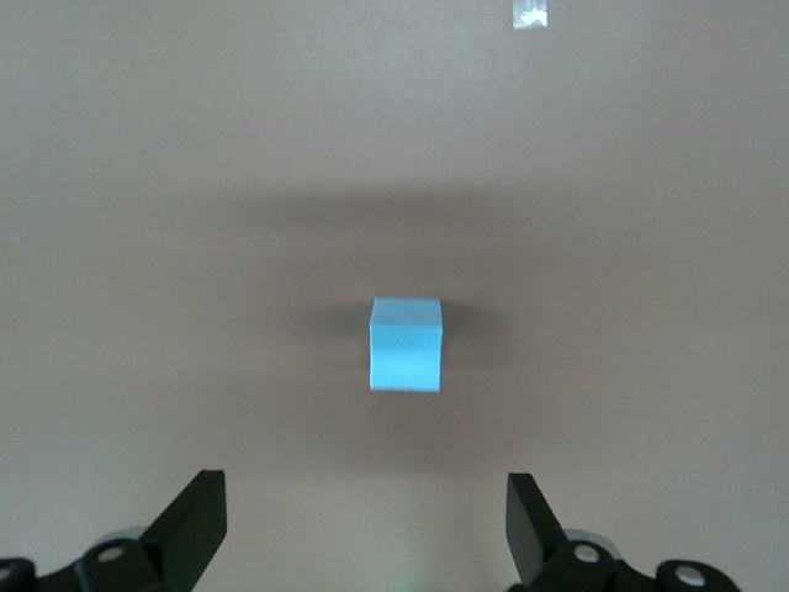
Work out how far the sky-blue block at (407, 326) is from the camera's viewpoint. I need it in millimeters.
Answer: 386 mm
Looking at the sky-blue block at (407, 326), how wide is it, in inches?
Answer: 2.2 in
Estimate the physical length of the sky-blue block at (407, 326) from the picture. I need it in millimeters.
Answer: 83 mm
